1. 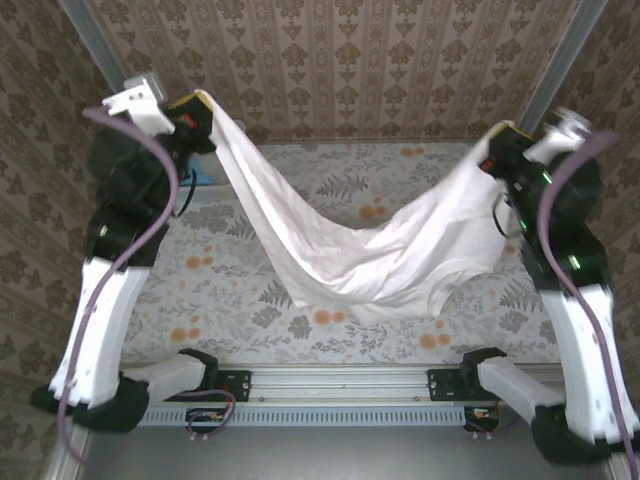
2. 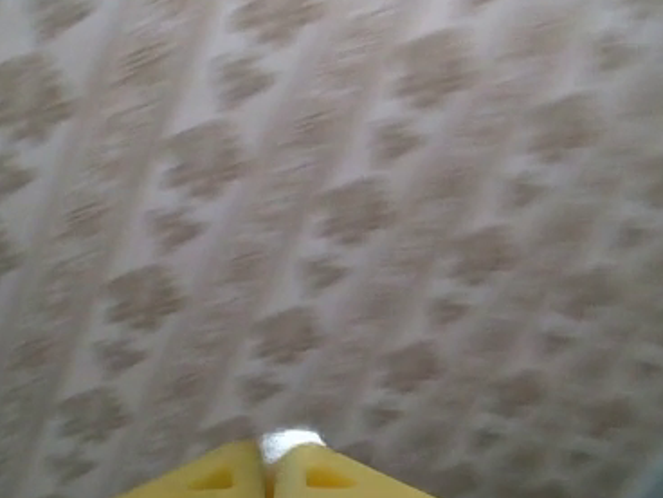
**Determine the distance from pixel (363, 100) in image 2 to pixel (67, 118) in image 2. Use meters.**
Approximately 0.228 m.

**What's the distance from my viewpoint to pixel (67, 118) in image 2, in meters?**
Approximately 0.493 m.

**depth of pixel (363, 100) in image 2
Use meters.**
Approximately 0.558 m.

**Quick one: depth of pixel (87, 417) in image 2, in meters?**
Approximately 0.633 m.

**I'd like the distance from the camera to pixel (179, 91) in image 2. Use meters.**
Approximately 0.509 m.

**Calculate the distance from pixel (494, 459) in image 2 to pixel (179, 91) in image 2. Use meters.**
Approximately 0.563 m.

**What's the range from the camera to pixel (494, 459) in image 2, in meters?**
Approximately 0.831 m.

